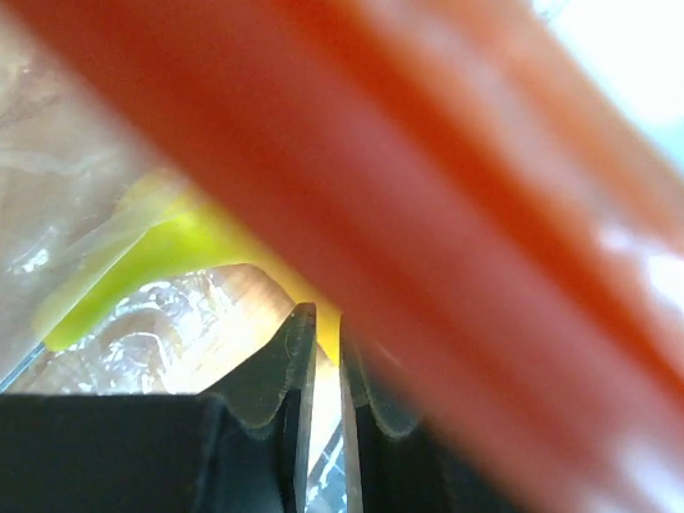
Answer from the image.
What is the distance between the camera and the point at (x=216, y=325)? approximately 17.6 centimeters
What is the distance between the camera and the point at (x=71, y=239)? approximately 12.7 centimeters
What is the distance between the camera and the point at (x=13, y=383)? approximately 11.8 centimeters
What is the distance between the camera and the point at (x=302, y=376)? approximately 9.4 centimeters
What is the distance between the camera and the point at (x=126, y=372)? approximately 14.6 centimeters
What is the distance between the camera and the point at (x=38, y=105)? approximately 11.6 centimeters
